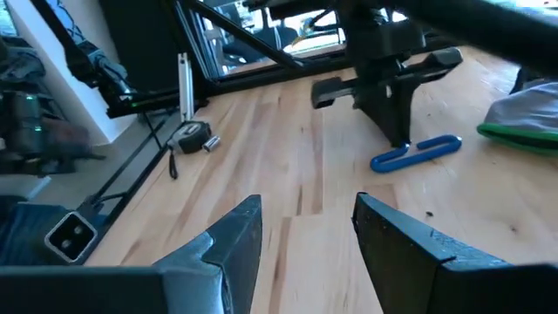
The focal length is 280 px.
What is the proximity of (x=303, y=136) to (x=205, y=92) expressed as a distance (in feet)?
1.110

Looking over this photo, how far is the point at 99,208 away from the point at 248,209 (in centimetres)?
35.9

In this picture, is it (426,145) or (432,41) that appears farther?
(432,41)

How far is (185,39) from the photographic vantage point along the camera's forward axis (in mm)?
586

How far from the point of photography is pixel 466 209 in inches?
9.83

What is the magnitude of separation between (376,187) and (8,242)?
2.413 feet

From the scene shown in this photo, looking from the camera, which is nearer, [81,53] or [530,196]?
[530,196]

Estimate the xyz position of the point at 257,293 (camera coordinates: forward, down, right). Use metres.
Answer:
(0.236, 0.114, -0.022)

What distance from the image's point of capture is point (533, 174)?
0.262 metres

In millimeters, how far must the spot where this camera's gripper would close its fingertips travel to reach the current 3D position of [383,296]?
39

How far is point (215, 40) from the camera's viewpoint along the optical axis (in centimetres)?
65.2

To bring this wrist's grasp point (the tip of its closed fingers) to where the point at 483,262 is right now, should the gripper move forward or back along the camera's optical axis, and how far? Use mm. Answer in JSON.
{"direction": "back", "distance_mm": 52}

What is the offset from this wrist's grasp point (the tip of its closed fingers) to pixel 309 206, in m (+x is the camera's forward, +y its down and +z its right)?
(0.193, 0.033, 0.017)

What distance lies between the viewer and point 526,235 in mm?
218

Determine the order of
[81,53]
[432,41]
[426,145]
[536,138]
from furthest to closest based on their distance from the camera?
[81,53] > [432,41] > [426,145] > [536,138]

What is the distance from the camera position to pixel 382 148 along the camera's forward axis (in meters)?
0.349

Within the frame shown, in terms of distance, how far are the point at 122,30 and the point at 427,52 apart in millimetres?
2647

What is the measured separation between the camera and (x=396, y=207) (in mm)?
272

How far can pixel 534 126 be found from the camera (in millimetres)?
266

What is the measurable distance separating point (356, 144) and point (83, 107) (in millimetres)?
2782

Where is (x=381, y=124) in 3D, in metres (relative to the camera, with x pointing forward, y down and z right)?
(0.349, -0.042, 0.120)

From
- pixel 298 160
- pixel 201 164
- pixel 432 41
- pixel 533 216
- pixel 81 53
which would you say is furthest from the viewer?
pixel 81 53

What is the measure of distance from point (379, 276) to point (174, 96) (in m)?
0.688

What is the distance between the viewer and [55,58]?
217.8 centimetres

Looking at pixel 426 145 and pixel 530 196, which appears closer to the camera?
pixel 530 196

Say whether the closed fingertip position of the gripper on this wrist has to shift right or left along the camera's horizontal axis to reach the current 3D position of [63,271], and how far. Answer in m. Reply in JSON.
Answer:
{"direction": "left", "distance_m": 0.039}

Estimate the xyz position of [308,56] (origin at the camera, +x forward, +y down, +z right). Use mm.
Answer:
(630, -228, 54)
